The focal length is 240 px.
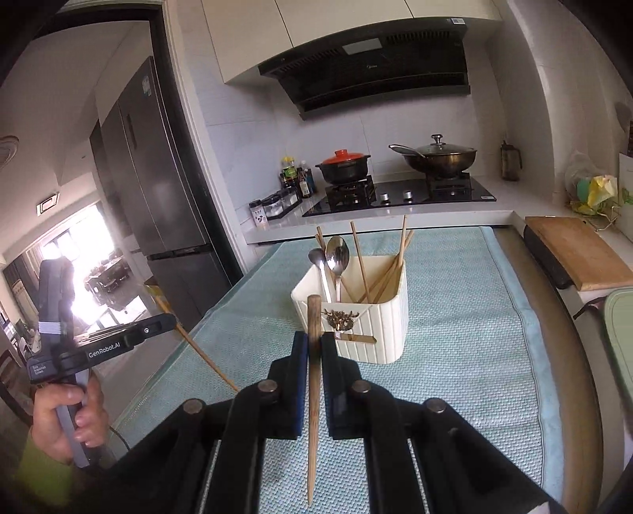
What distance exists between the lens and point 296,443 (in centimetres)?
27.0

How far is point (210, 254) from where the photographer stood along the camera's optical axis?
1090mm

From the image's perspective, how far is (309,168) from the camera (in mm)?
1335

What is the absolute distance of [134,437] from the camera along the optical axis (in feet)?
0.964

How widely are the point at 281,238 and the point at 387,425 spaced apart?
0.927 metres

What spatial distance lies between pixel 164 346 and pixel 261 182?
6.047ft

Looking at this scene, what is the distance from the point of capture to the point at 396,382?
31.8cm

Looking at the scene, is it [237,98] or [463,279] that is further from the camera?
[237,98]

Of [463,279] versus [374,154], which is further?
[374,154]

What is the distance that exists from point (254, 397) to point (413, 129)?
1325 millimetres

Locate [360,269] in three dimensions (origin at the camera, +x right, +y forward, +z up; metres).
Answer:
(0.083, 0.419, 0.008)

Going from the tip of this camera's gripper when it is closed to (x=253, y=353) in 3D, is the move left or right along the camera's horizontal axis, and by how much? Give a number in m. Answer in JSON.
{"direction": "left", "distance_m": 0.121}

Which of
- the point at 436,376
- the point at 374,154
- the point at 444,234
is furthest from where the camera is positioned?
the point at 374,154

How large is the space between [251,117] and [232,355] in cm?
113.1

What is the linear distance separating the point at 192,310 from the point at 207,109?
49.34 inches

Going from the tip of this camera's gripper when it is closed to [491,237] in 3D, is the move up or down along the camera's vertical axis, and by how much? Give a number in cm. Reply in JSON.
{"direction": "up", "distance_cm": 14.2}

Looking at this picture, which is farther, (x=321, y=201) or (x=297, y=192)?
(x=297, y=192)

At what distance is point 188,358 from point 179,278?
1.045m

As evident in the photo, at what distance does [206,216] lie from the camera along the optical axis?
964mm

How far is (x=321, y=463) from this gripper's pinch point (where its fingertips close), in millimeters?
233

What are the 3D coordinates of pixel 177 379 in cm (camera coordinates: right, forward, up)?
(-29.4, 43.3, -22.9)

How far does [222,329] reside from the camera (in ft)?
1.820

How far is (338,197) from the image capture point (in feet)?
3.348

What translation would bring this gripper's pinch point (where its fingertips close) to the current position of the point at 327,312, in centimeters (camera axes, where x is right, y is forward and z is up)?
(1.9, 20.7, -1.8)

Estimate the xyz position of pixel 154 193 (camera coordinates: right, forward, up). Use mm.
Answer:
(-848, 1046, 431)

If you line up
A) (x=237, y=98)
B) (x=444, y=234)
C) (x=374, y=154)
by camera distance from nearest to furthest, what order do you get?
(x=444, y=234) < (x=237, y=98) < (x=374, y=154)

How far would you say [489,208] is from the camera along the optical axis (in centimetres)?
59.9
